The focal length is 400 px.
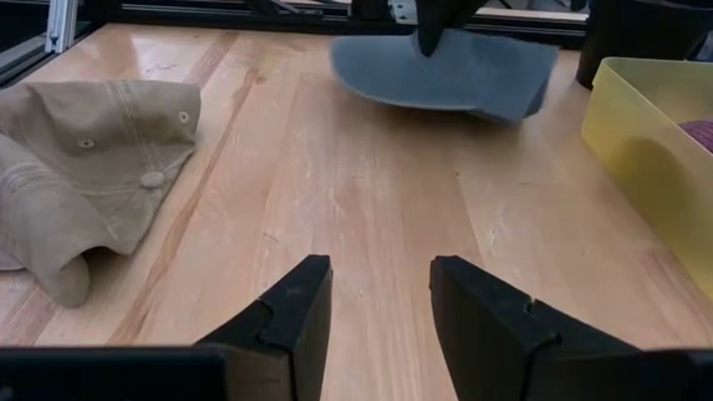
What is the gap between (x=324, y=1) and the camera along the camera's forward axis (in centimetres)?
58.8

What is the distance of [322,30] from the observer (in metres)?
0.536

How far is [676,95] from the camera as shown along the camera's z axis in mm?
368

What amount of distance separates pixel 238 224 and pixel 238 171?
0.191ft

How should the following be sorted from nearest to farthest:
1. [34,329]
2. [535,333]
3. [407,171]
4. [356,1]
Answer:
[535,333] < [34,329] < [407,171] < [356,1]

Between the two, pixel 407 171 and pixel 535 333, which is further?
pixel 407 171

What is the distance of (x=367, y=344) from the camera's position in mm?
202

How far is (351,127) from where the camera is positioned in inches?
14.22

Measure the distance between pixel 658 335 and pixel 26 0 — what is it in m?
0.741

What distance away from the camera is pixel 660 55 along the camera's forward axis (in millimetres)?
404

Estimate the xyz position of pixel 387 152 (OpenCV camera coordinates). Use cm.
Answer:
(2.5, -4.0, 33.5)

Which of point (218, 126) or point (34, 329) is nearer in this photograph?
point (34, 329)

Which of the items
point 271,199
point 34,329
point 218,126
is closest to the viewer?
point 34,329

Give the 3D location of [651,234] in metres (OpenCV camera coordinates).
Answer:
(0.201, 0.023, 0.280)

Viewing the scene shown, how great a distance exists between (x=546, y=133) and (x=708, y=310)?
0.623 feet

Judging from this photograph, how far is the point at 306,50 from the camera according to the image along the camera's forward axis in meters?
0.494

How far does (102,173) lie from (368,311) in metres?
0.208

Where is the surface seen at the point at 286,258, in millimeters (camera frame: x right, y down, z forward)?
(-42, 35, 241)

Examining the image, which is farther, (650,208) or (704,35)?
(704,35)

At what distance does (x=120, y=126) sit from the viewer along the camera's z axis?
279 millimetres

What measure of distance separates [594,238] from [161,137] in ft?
1.035

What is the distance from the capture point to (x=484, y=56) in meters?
0.340

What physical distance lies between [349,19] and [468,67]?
253 millimetres
